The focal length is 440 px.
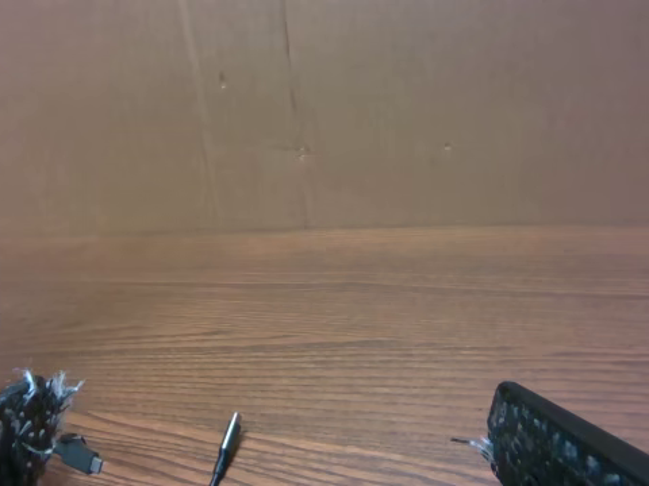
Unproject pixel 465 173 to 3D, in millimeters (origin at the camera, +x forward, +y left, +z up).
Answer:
(575, -177, 88)

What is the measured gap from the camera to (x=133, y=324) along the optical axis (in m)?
0.46

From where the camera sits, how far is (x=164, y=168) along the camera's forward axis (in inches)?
25.76

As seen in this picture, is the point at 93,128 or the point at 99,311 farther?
the point at 93,128

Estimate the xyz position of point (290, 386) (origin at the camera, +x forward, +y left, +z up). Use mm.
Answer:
(360, 29, -119)

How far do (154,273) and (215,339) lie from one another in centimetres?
19.6

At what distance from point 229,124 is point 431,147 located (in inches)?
10.84

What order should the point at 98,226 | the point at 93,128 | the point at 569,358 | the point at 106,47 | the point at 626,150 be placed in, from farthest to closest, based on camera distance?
the point at 98,226
the point at 93,128
the point at 106,47
the point at 626,150
the point at 569,358

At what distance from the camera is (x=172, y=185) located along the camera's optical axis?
0.66m

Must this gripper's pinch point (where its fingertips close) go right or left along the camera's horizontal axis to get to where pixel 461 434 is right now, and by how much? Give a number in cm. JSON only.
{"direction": "right", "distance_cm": 10.2}

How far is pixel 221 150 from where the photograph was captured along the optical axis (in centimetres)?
62.6

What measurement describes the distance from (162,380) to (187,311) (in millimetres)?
110

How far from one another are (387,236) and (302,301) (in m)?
0.18

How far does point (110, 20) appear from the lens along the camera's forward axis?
0.58m

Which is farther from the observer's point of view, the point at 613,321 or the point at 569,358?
the point at 613,321

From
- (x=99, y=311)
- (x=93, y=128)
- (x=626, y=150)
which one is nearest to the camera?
(x=99, y=311)

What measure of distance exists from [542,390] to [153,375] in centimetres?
31.7

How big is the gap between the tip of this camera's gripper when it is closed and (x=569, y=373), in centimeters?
32.4

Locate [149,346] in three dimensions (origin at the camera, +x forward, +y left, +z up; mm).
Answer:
(425, 176, -104)

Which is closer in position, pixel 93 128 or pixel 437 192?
pixel 437 192

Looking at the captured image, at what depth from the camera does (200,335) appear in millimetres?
434

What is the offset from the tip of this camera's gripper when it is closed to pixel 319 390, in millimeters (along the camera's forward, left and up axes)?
(259, -6, -84)

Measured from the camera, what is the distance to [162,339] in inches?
17.13

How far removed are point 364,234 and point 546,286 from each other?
0.23m

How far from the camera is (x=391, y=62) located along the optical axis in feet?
1.76

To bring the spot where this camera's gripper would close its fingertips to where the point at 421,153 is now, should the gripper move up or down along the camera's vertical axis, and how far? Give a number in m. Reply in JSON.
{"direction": "up", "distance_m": 0.149}

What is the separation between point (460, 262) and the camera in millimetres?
515
